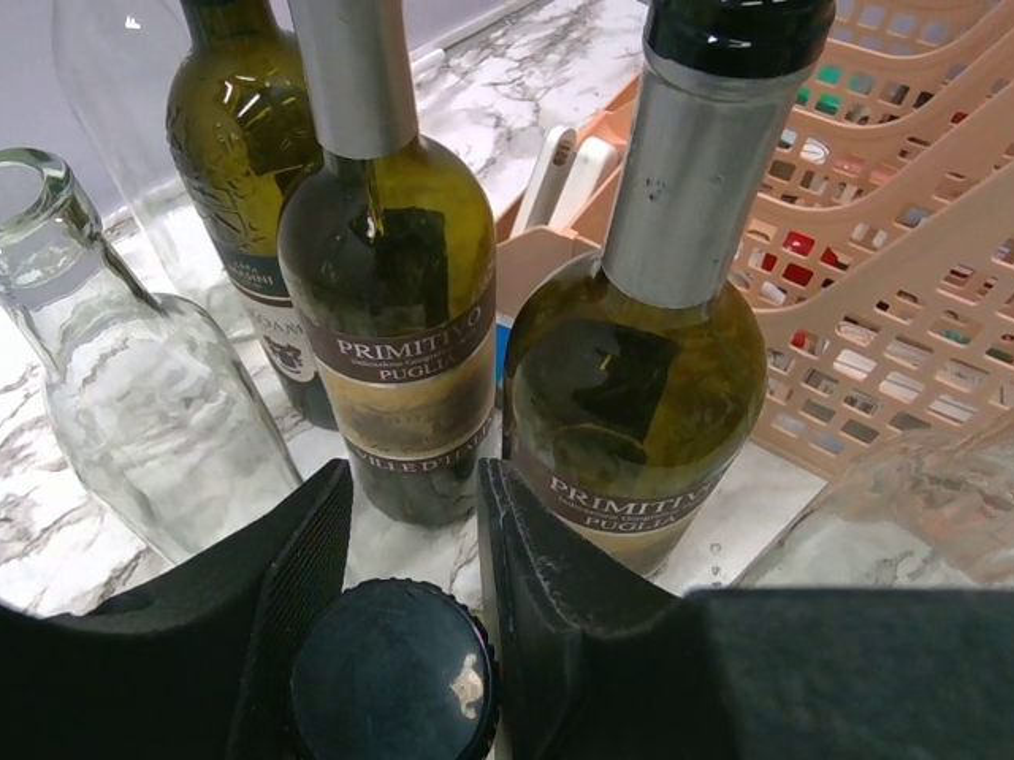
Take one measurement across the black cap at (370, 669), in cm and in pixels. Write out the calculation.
Real size ≈ 2.6 cm
Edges: (293, 669), (495, 669)
Apparent size = 495 − 293 = 202 px
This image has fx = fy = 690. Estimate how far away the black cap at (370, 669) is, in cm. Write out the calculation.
Depth = focal length × real size ÷ apparent size = 690 × 2.6 ÷ 202 = 8.9 cm
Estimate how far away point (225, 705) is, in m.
0.066
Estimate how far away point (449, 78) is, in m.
0.585
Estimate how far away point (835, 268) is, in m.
0.373
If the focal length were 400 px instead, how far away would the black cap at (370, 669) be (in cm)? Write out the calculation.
Depth = focal length × real size ÷ apparent size = 400 × 2.6 ÷ 202 = 5.1 cm
